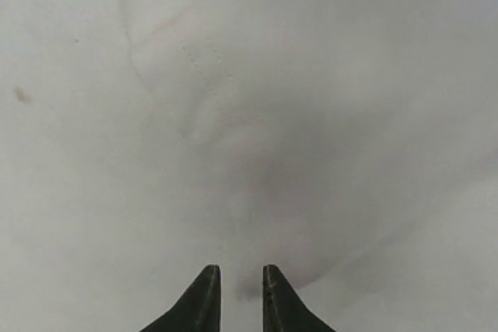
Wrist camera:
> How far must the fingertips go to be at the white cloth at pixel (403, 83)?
6.6 cm
